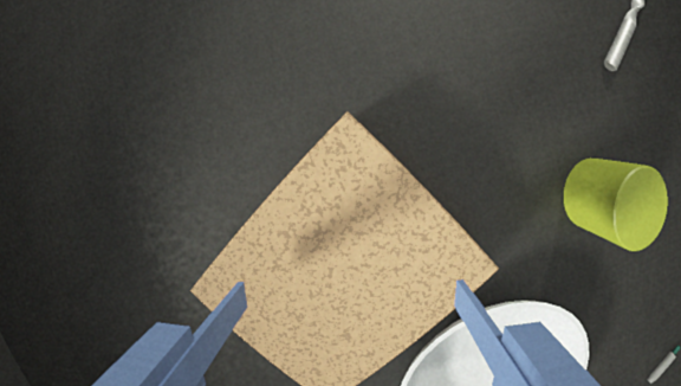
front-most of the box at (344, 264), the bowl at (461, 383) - The box.
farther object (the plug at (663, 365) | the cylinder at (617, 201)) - The plug.
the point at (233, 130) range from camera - 18.9 centimeters.
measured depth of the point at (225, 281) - 16.4 centimeters.
